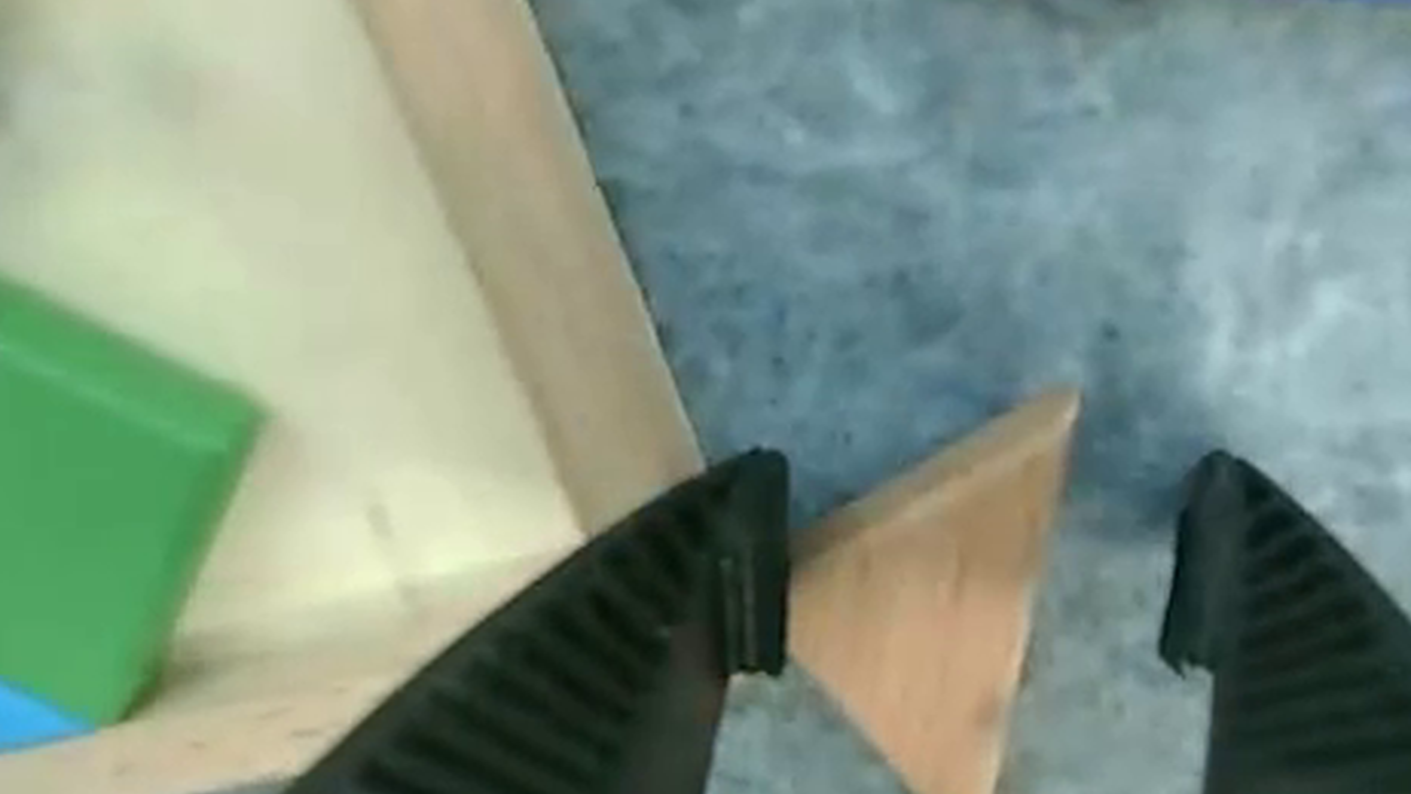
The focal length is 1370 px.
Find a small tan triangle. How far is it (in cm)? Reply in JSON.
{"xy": [917, 578], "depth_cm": 11.3}
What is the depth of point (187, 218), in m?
0.12
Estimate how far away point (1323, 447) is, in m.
0.12
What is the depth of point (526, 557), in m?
0.12
